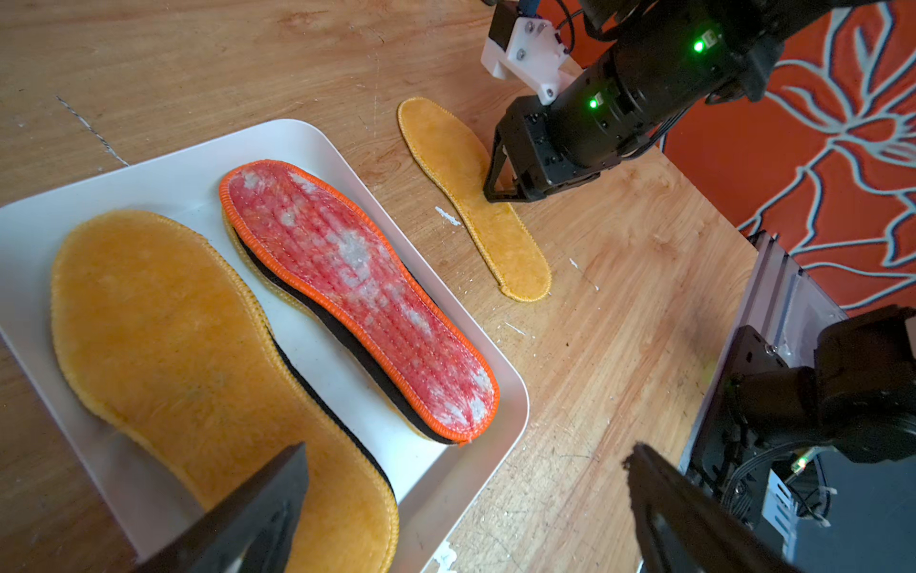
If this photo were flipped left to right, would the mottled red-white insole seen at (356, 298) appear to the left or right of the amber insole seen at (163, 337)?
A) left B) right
A) left

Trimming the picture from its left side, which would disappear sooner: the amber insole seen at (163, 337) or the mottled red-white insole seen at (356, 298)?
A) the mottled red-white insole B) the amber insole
B) the amber insole

